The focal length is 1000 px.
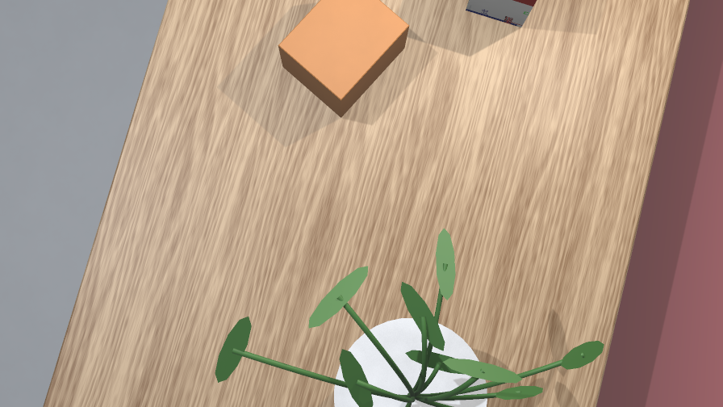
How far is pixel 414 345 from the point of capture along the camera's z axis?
94.0 centimetres

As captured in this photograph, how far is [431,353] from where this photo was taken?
827mm

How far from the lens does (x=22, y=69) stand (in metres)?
2.06

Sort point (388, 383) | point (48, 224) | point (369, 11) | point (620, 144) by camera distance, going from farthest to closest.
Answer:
point (48, 224)
point (620, 144)
point (369, 11)
point (388, 383)

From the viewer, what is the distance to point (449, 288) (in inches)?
30.81

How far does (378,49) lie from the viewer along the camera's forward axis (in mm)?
1027

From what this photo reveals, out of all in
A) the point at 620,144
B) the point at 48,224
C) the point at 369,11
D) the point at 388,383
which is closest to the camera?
the point at 388,383

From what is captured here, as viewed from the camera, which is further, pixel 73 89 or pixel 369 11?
pixel 73 89

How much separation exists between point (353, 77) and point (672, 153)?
0.61 m

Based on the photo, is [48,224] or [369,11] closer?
[369,11]

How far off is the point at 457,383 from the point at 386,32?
1.190 ft

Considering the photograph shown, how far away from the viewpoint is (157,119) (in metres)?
1.10

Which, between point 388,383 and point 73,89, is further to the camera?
point 73,89

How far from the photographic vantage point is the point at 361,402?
2.280 feet

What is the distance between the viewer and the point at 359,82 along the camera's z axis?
103.4 centimetres

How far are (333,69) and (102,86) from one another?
1.15m

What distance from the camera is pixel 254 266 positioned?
1.08m

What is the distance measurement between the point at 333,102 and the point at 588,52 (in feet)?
0.97

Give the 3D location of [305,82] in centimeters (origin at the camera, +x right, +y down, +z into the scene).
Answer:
(-6.1, -13.1, 108.5)

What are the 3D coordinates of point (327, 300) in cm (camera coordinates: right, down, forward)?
(-2.3, 6.6, 68.0)

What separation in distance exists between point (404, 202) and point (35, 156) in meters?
1.18

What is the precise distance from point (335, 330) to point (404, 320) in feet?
0.48

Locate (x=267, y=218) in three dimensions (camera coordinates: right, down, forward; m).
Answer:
(-0.102, 0.016, 1.084)
